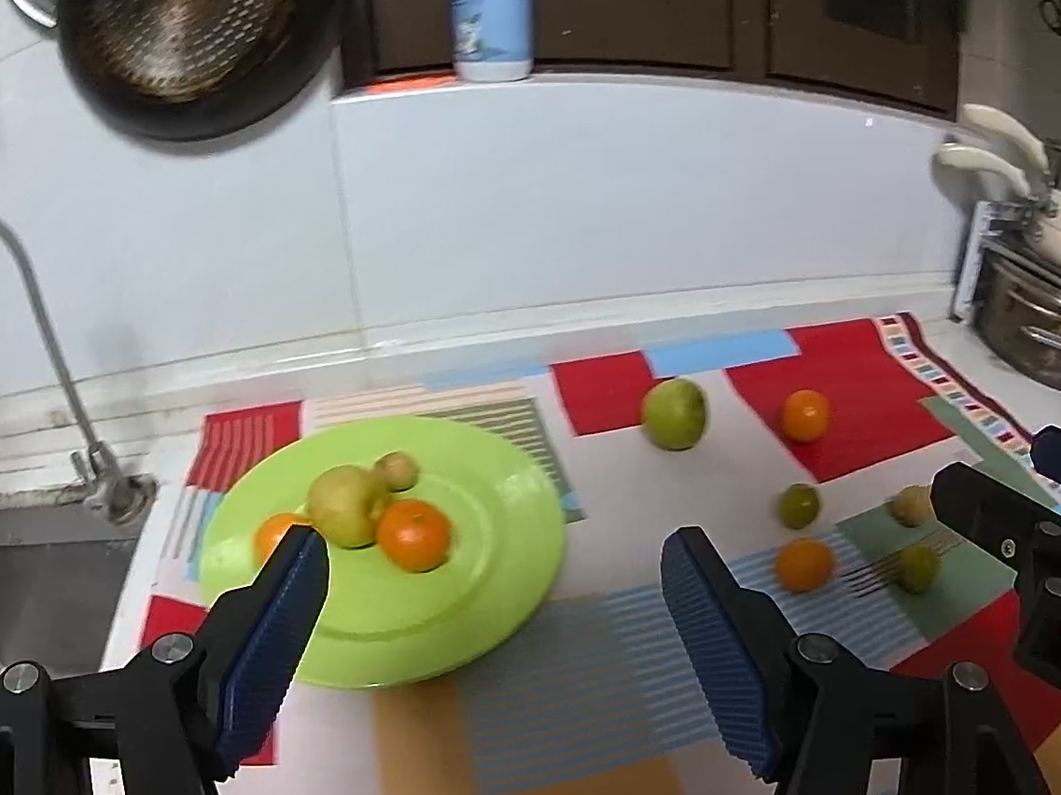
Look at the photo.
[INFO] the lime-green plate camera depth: 28.3 cm
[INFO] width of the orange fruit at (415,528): 4.1 cm
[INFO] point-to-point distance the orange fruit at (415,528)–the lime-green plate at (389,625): 5.5 cm
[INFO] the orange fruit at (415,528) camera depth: 30.2 cm
